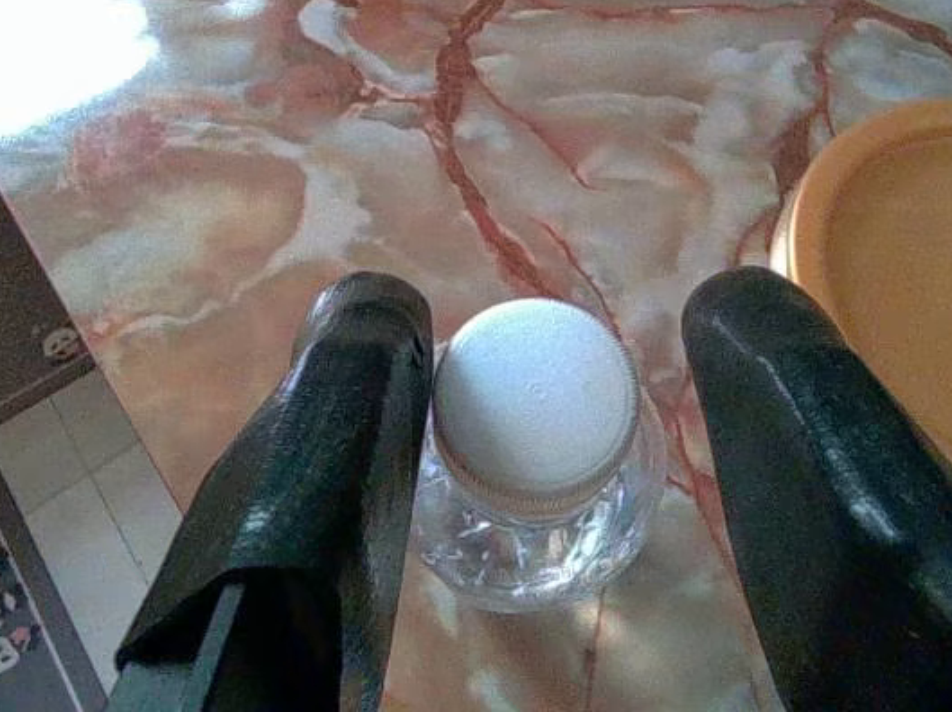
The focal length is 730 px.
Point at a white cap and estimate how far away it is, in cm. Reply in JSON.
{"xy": [535, 383], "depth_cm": 9.7}
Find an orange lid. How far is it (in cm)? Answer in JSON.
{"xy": [931, 225], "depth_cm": 19.5}
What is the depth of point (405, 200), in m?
0.252
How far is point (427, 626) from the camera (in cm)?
18.9
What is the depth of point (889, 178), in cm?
19.8
